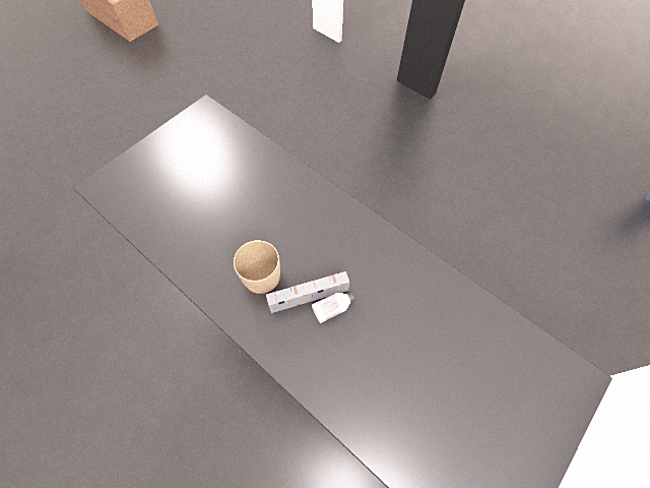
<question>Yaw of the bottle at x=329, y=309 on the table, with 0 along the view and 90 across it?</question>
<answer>about 63°</answer>
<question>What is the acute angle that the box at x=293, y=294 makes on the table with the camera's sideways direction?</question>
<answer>about 17°</answer>
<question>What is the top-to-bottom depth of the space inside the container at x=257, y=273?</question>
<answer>about 10.8 centimetres</answer>
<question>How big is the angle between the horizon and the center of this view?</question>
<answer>about 62°</answer>
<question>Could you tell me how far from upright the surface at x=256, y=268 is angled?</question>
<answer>about 89°</answer>
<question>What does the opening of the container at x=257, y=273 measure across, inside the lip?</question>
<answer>about 11.9 centimetres</answer>
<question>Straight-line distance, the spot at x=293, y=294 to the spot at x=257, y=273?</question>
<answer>about 15.8 centimetres</answer>
